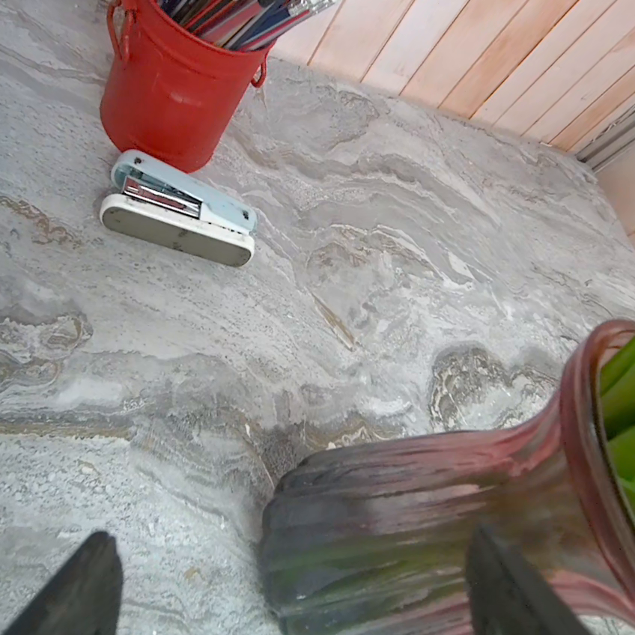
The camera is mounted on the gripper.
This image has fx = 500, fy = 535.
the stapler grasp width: 5 centimetres
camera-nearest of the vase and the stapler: The vase
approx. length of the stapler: 9 centimetres
